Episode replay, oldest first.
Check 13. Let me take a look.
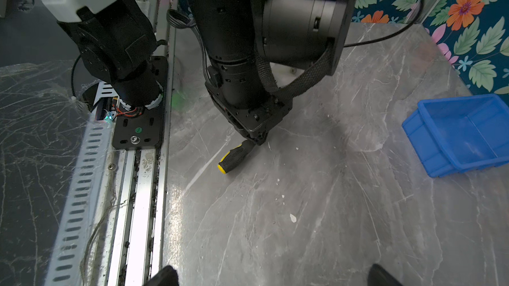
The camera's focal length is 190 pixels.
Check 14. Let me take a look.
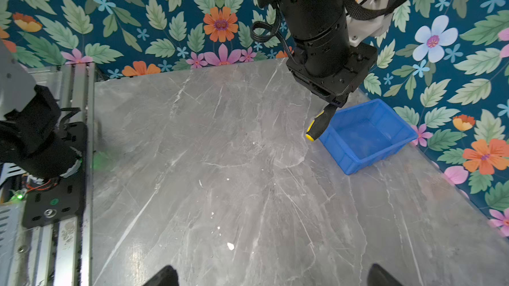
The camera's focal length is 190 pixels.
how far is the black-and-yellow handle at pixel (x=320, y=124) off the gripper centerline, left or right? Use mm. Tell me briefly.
Maybe 83 millimetres to the right.
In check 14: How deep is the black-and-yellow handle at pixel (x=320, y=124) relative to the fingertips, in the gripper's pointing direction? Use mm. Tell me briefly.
About 220 millimetres, forward only.
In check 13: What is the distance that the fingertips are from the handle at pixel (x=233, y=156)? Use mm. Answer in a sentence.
It's 226 millimetres.
